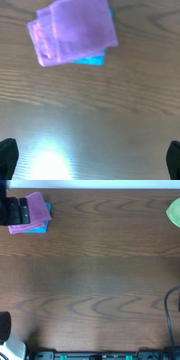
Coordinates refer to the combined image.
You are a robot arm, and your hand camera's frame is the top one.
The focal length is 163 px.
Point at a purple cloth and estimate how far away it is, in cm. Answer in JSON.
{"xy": [75, 30], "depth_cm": 32.7}
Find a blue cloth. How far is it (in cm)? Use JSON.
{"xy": [90, 61], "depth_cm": 40.0}
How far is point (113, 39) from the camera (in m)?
0.352
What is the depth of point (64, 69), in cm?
41.0
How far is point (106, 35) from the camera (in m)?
0.342
